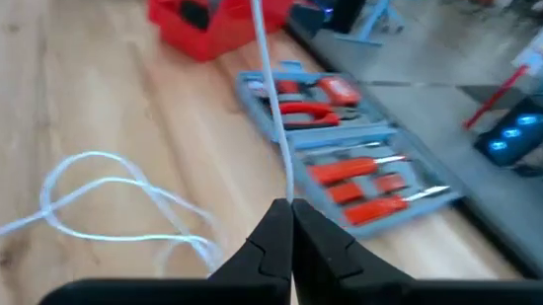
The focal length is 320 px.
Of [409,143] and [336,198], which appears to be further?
[409,143]

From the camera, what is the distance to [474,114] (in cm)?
297.4

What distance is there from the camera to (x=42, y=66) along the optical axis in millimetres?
327

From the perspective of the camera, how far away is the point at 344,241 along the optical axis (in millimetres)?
72

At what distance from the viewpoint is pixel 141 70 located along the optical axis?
380 mm

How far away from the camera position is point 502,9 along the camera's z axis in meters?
4.448

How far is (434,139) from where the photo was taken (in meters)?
2.346

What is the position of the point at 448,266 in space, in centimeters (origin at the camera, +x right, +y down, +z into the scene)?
(16.5, 10.6, 30.2)

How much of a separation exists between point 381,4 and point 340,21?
1.363 feet

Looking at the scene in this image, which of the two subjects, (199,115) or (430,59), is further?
(430,59)

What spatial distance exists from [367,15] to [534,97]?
1647 mm

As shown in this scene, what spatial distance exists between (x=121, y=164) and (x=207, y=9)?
231 mm

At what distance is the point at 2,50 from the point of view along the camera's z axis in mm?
322

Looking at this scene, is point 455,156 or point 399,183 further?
point 455,156

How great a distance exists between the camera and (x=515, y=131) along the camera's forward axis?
8.010 feet

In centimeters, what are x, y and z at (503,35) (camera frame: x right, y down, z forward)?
(299.9, -152.2, 426.2)

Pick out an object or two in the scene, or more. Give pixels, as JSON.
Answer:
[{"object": "white cord", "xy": [288, 167]}]

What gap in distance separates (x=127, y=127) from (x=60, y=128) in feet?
0.184
